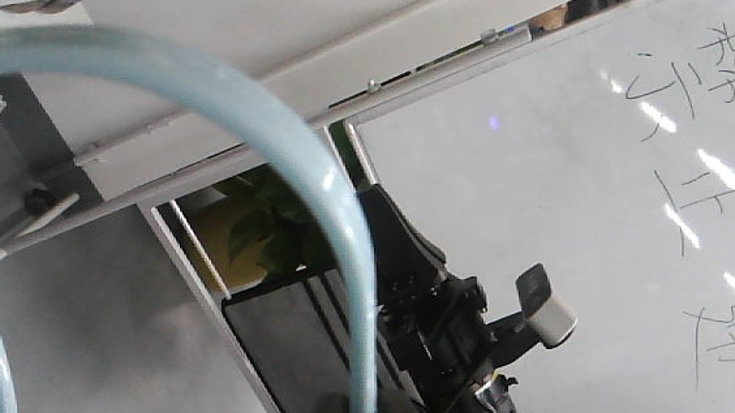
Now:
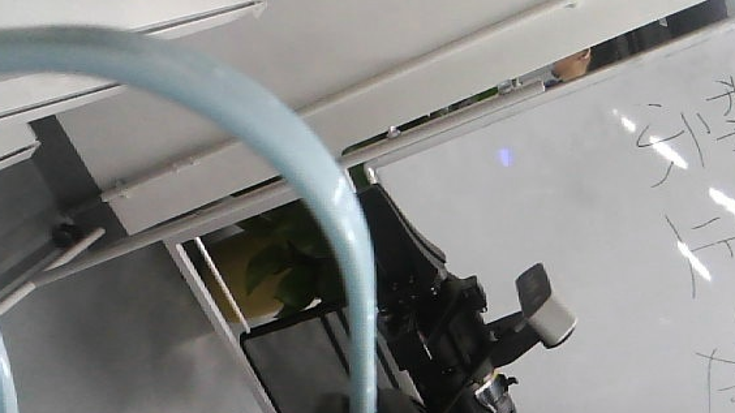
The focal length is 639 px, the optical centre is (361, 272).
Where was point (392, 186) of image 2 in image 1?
[374, 146]
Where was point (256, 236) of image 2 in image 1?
[238, 202]
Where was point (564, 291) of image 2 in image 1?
[552, 250]
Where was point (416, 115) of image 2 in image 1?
[399, 71]
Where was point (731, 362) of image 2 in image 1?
[719, 321]
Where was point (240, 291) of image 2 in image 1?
[222, 258]
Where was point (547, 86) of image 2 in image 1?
[534, 35]
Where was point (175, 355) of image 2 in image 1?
[157, 325]
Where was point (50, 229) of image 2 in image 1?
[21, 195]
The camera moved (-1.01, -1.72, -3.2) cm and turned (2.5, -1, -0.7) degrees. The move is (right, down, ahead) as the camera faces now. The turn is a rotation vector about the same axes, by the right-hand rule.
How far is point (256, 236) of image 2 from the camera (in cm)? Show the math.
Same point in image 1: (238, 202)
Lens distortion: small
With the camera's turn undone = (238, 202) rotated by (-2.5, 1, 0.7) degrees = (251, 229)
Shift in y = 229 - 236 = -7 px, too small to triangulate
Estimated depth: about 186.6 cm
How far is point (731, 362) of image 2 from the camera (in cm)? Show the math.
Same point in image 1: (719, 321)
Lens distortion: small
With the camera's turn undone = (719, 321) rotated by (-2.5, 1, 0.7) degrees = (735, 354)
Shift in y = 354 - 362 = -8 px, too small to triangulate
Estimated depth: about 115.5 cm
